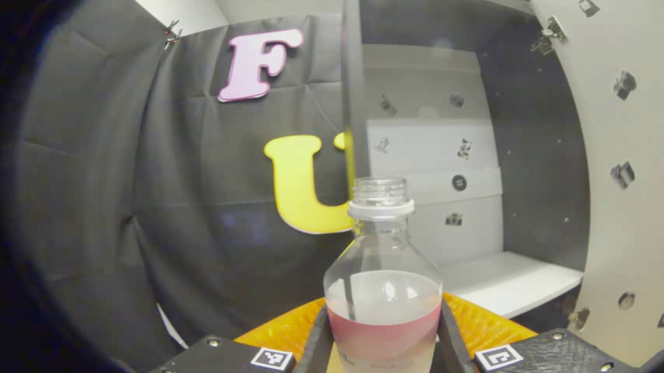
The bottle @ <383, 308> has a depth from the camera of 9.8 centimeters.
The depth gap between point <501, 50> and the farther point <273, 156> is 25.2 centimeters.
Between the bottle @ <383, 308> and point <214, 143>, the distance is 49.6 centimeters.
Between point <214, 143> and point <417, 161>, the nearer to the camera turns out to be point <417, 161>.
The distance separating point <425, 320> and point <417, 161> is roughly 22.8 centimeters.
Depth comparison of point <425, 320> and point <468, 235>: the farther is point <468, 235>.
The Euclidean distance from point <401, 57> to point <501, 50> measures 14.1 centimeters.
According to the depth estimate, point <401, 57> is 28.3 centimeters from the camera.
